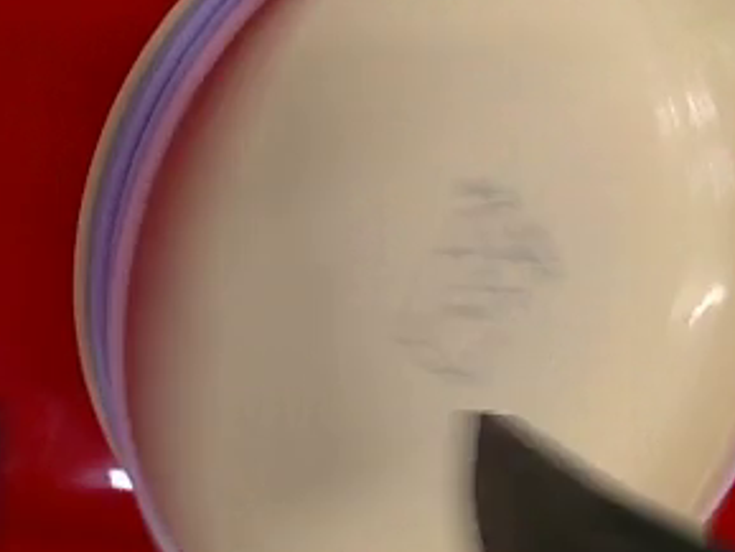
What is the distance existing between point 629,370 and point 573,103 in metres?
0.075

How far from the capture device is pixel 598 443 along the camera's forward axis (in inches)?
10.72

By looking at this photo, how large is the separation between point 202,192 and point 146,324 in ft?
0.091

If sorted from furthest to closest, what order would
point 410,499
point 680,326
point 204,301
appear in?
point 680,326 → point 410,499 → point 204,301

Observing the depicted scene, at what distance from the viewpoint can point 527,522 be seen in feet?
0.374

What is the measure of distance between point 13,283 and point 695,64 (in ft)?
0.580

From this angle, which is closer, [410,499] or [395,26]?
[395,26]

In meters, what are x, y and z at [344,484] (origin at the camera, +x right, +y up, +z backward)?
(-0.006, -0.048, -0.231)

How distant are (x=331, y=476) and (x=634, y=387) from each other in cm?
9.2

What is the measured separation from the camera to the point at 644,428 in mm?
277

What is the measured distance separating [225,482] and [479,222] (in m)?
0.084

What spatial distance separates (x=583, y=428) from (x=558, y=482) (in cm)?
16.3

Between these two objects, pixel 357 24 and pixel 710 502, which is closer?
pixel 357 24

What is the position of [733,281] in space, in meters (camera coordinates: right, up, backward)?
(0.097, -0.002, -0.277)

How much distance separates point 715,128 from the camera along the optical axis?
26.1 cm

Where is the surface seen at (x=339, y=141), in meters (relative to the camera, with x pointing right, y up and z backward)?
(-0.006, 0.027, -0.207)

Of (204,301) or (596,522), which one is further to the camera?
(204,301)

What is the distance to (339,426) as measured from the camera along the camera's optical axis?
22.8 cm

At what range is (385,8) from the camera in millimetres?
199

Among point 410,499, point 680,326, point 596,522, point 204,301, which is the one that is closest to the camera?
point 596,522

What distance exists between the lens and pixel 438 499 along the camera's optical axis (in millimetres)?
249

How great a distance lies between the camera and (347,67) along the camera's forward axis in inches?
7.86

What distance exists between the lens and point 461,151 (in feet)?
0.749
